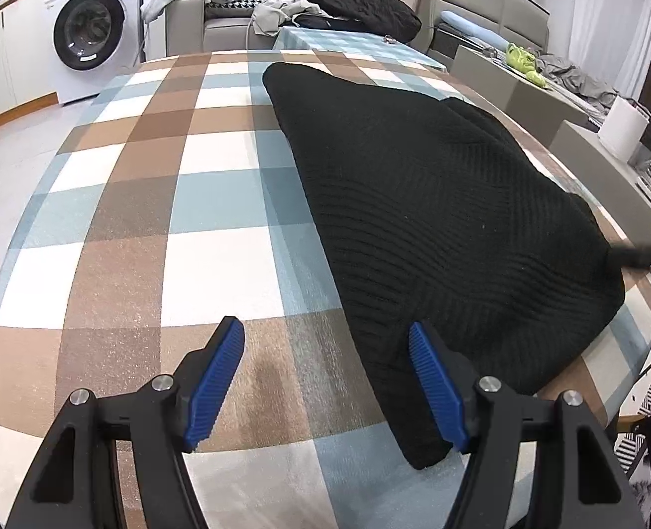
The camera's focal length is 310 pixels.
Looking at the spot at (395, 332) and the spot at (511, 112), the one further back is the spot at (511, 112).
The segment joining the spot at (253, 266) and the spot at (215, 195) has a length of 75 mm.
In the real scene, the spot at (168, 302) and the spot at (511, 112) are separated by 1025 mm, point to point.
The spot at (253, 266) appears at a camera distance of 185 mm.
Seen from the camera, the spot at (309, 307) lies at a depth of 174 mm.
